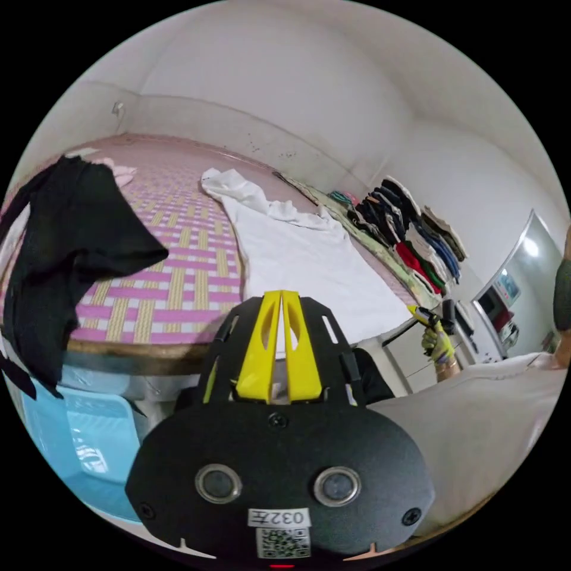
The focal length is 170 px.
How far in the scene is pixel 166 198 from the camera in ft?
1.105

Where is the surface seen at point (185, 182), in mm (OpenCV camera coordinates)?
(-377, -403, 471)

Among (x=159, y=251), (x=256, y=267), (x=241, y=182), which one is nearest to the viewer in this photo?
(x=159, y=251)

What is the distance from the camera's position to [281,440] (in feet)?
0.134

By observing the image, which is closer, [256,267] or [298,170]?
[256,267]

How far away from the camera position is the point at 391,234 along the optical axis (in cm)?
120.3

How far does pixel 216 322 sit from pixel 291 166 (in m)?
2.439

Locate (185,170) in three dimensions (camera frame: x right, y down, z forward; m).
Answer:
(-0.490, -0.578, 0.582)

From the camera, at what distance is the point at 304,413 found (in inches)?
1.94

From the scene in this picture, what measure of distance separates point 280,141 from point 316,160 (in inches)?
22.94

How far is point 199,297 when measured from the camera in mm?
208

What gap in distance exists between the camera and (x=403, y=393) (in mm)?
1483

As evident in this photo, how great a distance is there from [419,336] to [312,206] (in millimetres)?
1838

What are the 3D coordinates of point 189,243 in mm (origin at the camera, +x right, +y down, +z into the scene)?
(-178, -87, 266)

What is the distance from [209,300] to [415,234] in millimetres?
1205

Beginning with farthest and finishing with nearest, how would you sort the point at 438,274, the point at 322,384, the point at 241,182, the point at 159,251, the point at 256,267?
1. the point at 438,274
2. the point at 241,182
3. the point at 256,267
4. the point at 159,251
5. the point at 322,384

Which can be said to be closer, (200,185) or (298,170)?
(200,185)

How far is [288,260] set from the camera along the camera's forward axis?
0.376 metres

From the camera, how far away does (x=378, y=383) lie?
0.590 meters

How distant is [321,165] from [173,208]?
7.938ft

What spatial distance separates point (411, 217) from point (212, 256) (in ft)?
4.971

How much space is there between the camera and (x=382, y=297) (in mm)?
503

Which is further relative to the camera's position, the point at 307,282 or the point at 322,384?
the point at 307,282
